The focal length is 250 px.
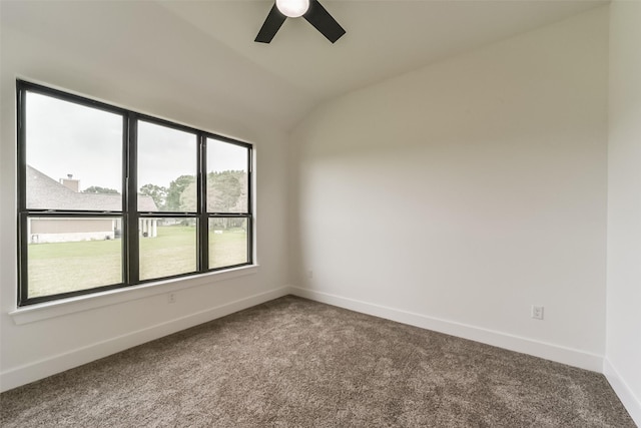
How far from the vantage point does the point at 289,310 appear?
3.39 meters

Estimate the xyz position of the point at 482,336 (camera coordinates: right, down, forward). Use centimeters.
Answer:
(161, 122, 253)

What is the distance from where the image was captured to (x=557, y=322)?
87.1 inches

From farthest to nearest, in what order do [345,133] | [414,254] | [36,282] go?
1. [345,133]
2. [414,254]
3. [36,282]

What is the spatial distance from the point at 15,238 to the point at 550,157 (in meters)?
4.35

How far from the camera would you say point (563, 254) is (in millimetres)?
2193

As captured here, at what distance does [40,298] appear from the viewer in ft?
6.63

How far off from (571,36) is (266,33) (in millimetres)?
2570

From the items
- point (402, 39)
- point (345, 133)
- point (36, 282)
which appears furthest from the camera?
point (345, 133)

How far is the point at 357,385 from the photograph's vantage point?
6.21 ft

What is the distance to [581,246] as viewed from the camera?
212 centimetres

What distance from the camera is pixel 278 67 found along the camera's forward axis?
9.59ft

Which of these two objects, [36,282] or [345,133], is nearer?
[36,282]

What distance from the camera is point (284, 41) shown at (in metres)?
2.48

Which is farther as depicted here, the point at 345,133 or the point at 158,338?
the point at 345,133

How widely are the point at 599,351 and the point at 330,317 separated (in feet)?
7.93

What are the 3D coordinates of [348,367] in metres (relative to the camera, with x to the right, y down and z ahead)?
(0.23, 1.28, 2.12)

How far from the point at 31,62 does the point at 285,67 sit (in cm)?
212

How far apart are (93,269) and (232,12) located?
2570 mm

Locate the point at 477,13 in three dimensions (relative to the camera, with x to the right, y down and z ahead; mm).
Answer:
(1321, -1688, 2143)

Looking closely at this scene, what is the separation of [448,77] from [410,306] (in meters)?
2.59

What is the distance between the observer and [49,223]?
2.09 meters
